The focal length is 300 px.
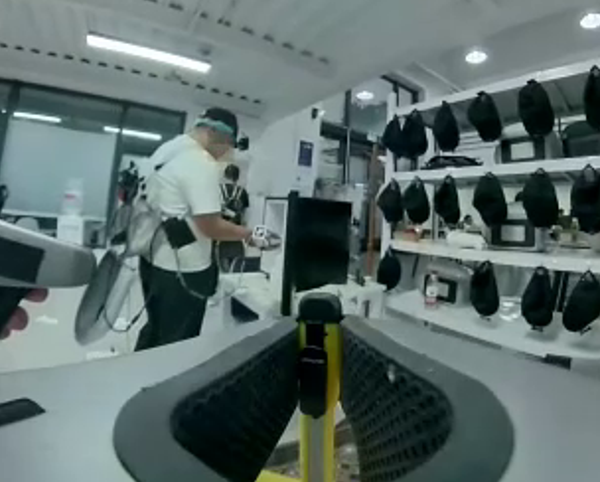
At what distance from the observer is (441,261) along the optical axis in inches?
68.81

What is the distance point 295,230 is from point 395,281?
926 mm

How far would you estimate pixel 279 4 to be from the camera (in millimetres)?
1996

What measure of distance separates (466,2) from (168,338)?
3.006 meters

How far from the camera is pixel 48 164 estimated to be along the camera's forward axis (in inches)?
136.11

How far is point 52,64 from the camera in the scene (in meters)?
3.006

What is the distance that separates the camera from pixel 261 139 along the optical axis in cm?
472.2

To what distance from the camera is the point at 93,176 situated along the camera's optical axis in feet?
12.510

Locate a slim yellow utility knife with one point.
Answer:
(308,433)

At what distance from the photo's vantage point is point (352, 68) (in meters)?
2.819

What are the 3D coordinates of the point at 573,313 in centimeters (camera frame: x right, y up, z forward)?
(103.9, -33.3, 91.4)

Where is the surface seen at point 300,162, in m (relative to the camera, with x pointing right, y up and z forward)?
(0.013, 1.368, 5.128)

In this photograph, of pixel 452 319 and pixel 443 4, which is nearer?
pixel 452 319

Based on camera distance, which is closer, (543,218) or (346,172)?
(543,218)

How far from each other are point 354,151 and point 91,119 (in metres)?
4.935

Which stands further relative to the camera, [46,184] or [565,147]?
[46,184]

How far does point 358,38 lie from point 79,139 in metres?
4.029

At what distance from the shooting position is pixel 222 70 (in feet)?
11.169
